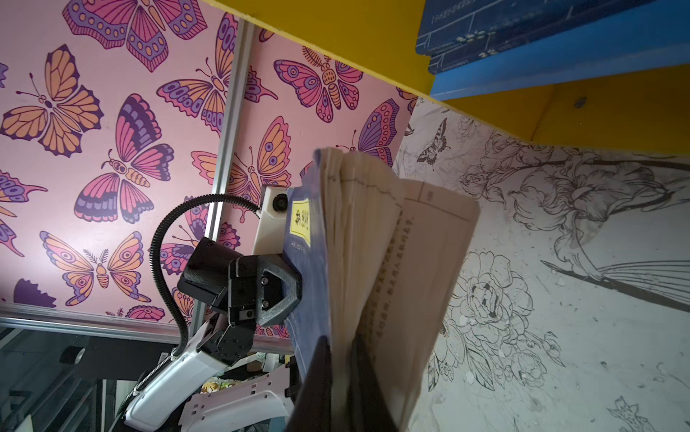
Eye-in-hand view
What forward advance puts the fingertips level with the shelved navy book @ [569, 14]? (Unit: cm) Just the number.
7.1
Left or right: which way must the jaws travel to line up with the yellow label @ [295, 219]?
left
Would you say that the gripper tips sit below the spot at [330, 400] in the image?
no
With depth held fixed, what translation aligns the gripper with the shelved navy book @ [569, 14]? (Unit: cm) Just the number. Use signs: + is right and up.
(10.5, 11.2)
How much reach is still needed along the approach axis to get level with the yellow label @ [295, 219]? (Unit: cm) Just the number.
13.0
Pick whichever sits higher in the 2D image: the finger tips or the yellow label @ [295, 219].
the yellow label @ [295, 219]
